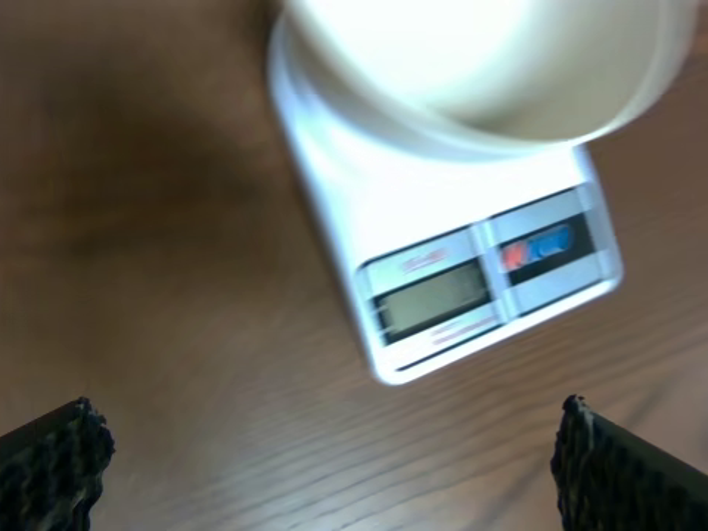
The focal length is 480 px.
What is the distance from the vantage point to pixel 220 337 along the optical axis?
0.228m

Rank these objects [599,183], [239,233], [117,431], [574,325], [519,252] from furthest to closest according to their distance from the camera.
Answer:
[599,183], [574,325], [519,252], [239,233], [117,431]

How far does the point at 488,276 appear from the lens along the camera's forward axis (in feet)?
0.831

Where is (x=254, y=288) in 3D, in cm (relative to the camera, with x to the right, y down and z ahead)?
(-4.9, 1.1, 23.6)

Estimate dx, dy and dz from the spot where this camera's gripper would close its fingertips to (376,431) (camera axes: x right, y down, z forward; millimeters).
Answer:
(16, 49, 145)

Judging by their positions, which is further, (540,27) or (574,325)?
(574,325)

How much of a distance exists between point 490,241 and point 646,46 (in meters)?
0.107

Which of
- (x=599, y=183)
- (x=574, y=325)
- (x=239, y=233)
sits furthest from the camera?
(x=599, y=183)

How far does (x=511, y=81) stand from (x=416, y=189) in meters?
0.072

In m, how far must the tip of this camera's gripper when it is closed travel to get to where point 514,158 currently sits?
0.129

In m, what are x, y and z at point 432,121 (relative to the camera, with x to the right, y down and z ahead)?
(0.026, -0.048, 0.162)

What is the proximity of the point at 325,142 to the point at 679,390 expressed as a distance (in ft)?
0.838

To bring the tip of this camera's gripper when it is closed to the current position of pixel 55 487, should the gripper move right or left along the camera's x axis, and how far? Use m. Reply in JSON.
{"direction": "left", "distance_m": 0.047}

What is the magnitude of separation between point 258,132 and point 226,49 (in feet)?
0.162

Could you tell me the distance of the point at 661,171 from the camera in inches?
12.53

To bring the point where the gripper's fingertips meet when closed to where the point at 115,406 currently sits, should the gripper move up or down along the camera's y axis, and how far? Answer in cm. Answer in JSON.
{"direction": "down", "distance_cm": 3.0}

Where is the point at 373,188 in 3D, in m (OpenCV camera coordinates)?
(0.010, -0.038, 0.239)

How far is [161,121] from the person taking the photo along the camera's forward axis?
0.782 ft

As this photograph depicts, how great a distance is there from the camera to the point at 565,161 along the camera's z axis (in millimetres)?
275

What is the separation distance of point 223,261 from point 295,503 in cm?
12.0

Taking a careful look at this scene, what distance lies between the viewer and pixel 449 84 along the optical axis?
23.9 centimetres

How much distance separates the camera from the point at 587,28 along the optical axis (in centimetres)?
22.0

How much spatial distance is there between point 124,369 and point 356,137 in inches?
5.78

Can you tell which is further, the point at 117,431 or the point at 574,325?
the point at 574,325

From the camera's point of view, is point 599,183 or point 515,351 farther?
point 599,183

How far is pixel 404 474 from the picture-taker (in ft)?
0.787

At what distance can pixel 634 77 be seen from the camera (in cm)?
19.3
